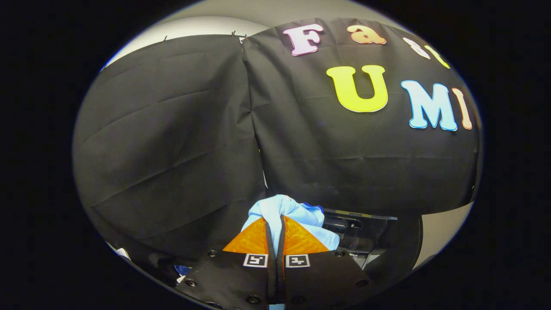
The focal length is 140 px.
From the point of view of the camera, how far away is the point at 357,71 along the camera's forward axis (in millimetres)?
517

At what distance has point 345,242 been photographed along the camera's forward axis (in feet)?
0.97

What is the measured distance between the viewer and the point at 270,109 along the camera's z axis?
2.556 ft

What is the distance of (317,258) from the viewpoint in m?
0.06

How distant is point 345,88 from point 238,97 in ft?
1.99

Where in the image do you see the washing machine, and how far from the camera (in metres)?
(357, 234), 0.269 metres

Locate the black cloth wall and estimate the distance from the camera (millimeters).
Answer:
[172, 129], 495 millimeters

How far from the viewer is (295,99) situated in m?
0.72

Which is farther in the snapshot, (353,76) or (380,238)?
(353,76)

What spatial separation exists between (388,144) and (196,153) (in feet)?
3.22

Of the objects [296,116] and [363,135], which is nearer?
[363,135]

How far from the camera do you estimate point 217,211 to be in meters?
0.70

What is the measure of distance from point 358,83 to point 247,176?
2.883 feet

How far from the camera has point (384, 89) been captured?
1.576ft

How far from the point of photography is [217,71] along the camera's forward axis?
60.2cm

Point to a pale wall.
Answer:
[206, 26]

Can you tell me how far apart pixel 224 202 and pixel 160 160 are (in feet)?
1.44

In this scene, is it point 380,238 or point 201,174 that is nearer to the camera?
point 380,238

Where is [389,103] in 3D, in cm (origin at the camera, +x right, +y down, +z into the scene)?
(57.0, -34.0, 50.1)

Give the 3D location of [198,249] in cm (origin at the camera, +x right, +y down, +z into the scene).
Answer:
(-51.8, 65.0, 60.9)
